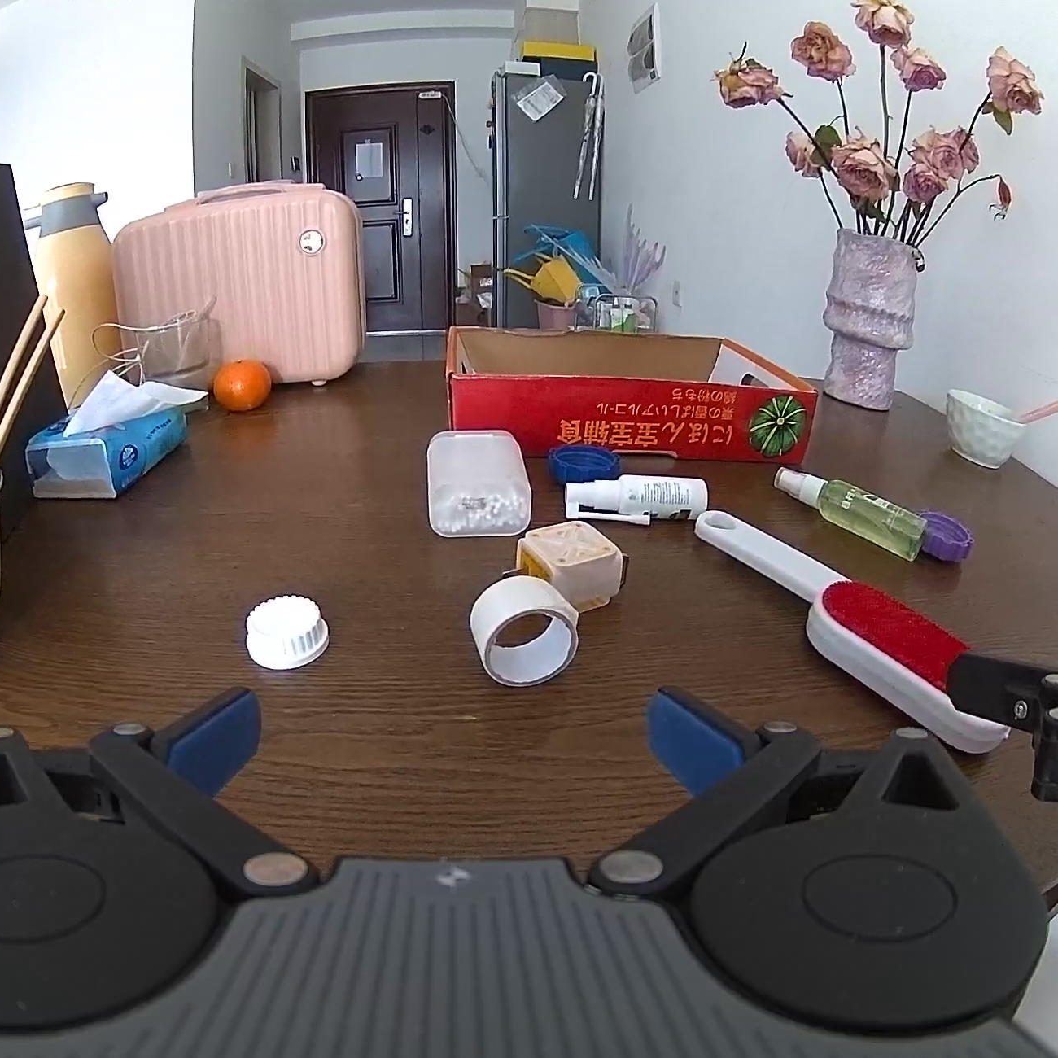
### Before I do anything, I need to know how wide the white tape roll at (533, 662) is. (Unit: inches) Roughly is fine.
2 in.

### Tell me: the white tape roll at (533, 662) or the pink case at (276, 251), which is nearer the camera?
The white tape roll.

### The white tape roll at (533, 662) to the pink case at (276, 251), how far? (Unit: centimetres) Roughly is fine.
57 cm.

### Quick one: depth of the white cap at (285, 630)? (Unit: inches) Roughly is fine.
11 in.

